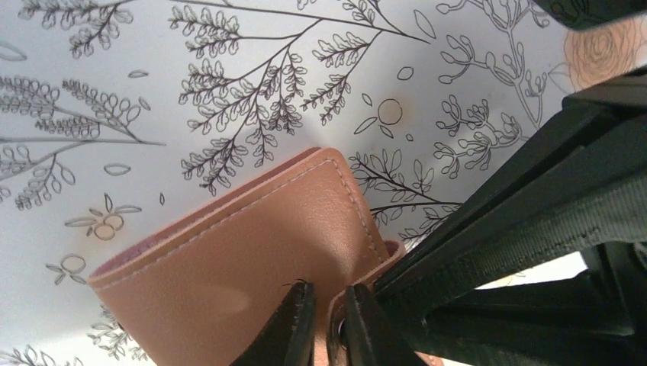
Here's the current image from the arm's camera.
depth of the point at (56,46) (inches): 3
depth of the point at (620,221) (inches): 2
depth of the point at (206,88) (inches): 4
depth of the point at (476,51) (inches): 5
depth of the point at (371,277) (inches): 4
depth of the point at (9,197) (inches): 3
